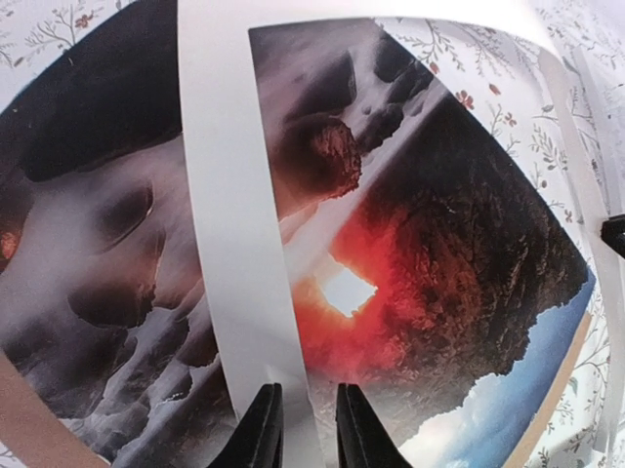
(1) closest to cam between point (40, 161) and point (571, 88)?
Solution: point (40, 161)
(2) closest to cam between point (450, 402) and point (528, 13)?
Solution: point (450, 402)
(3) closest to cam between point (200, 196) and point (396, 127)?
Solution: point (200, 196)
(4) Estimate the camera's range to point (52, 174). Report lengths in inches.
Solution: 5.3
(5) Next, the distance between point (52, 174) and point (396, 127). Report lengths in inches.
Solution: 7.6
